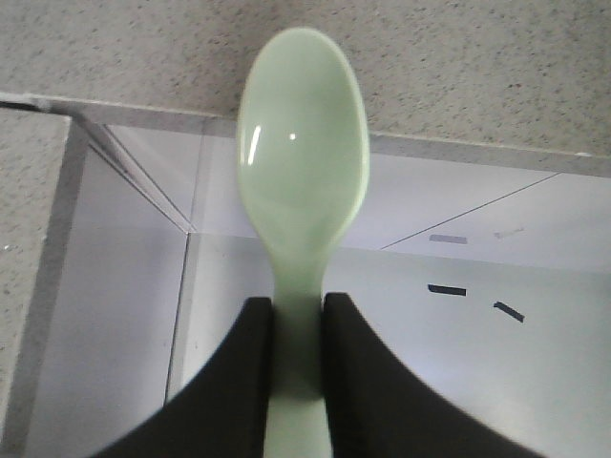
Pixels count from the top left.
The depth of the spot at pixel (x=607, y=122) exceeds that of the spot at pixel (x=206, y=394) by 9.7 inches.
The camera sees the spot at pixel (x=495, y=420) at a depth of 43.0 inches.
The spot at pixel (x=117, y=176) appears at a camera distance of 18.9 inches.
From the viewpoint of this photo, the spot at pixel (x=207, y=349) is 42.4 inches away.
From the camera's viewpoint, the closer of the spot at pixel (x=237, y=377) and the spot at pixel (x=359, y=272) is the spot at pixel (x=237, y=377).
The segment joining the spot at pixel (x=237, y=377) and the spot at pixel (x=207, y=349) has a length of 41.6 inches.
